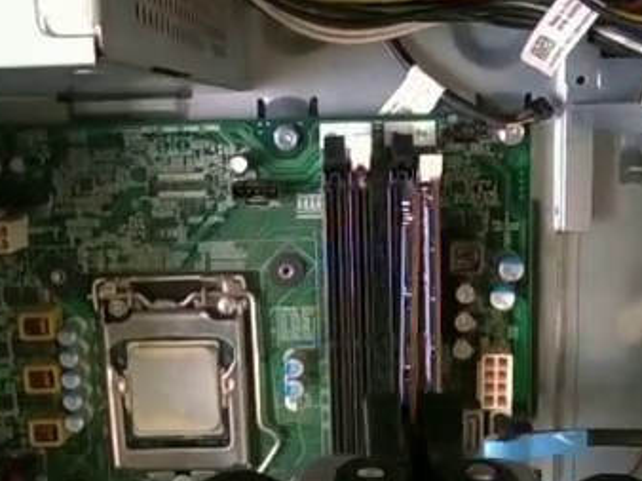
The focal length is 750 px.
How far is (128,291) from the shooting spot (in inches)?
9.75

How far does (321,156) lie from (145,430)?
10.9cm

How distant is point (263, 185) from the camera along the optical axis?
23.9cm

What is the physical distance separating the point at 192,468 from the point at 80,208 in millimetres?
95

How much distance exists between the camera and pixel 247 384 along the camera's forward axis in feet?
0.827

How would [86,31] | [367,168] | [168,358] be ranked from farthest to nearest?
1. [168,358]
2. [367,168]
3. [86,31]

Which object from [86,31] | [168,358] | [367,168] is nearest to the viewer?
[86,31]

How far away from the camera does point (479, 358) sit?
243mm

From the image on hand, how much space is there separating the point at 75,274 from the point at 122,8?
158mm

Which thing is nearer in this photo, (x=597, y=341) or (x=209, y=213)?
(x=209, y=213)

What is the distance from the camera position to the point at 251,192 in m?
0.237

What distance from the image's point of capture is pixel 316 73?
0.807ft

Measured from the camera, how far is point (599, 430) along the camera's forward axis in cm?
24.7

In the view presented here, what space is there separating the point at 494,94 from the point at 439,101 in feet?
0.071

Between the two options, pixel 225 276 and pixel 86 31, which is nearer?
pixel 86 31

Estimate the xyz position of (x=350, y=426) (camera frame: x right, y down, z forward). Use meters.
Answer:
(0.010, 0.062, 0.254)

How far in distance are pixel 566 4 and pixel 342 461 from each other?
14.3cm

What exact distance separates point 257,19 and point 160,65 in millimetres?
118

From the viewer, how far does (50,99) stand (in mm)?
246

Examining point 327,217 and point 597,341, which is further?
point 597,341

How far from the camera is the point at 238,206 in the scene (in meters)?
0.246

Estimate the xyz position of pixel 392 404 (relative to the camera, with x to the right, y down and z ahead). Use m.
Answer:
(0.015, 0.033, 0.153)

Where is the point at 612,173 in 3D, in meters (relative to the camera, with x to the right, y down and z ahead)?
(0.101, -0.023, 0.256)
